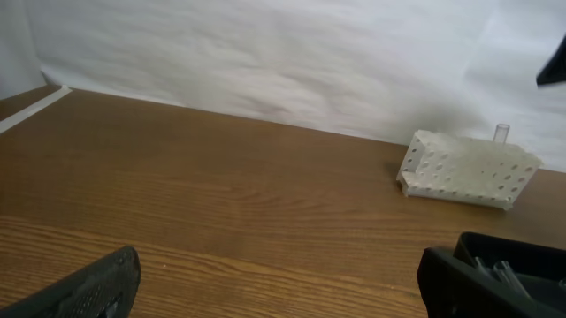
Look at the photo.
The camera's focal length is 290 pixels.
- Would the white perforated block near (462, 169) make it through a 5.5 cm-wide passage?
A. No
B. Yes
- A
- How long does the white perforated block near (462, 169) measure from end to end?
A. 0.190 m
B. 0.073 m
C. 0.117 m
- A
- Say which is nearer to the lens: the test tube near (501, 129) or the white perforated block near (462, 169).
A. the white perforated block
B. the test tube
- A
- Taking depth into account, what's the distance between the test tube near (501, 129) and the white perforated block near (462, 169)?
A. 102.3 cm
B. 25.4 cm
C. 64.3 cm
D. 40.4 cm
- B
